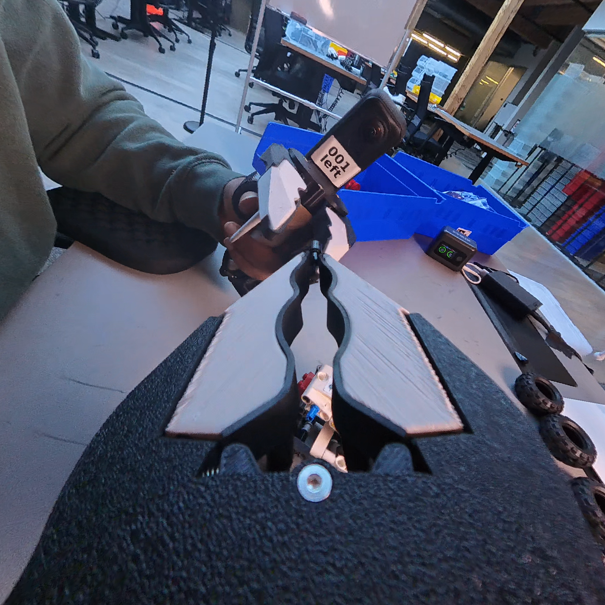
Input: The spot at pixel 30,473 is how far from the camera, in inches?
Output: 7.4 in
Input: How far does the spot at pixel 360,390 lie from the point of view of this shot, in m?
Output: 0.073 m
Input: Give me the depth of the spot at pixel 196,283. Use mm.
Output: 333 mm
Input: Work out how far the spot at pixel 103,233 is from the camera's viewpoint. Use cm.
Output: 31.2 cm
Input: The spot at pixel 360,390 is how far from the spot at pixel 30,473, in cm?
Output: 21.7 cm
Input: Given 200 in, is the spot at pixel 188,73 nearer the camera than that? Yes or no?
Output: yes
